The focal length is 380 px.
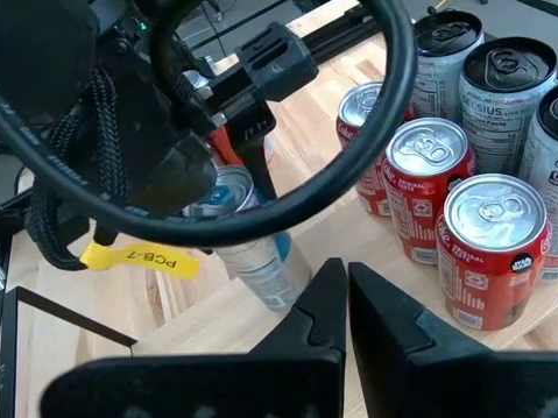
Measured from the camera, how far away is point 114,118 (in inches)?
6.15

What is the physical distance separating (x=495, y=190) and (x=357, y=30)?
0.532m

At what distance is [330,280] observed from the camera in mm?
87

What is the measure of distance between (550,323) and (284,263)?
23.6cm

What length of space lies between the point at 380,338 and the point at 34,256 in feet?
2.200

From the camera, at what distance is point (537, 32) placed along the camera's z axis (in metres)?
1.752

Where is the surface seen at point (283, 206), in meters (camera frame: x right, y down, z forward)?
(0.001, -0.001, 0.087)

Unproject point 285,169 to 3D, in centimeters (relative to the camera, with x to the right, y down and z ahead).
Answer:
(1.1, -5.5, 53.0)

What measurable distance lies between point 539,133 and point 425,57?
10.1 centimetres

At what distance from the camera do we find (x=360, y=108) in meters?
0.299

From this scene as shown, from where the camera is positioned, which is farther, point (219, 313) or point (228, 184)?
point (219, 313)

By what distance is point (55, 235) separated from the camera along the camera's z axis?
219 mm

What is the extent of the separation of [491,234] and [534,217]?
2.6 centimetres

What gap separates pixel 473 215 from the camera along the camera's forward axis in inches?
8.25

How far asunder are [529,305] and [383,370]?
0.914ft

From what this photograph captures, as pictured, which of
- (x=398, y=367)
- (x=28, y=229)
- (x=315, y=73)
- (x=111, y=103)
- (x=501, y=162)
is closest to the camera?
(x=398, y=367)

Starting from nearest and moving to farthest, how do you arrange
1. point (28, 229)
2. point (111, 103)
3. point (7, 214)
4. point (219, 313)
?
point (111, 103) → point (28, 229) → point (219, 313) → point (7, 214)

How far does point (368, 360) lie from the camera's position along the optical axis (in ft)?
0.255

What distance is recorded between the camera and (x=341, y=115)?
0.994ft

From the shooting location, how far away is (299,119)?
58.5 cm

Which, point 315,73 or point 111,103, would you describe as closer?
point 111,103

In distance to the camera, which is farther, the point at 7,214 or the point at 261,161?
the point at 7,214

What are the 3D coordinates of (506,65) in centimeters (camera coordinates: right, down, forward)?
(14.4, -9.1, 22.4)
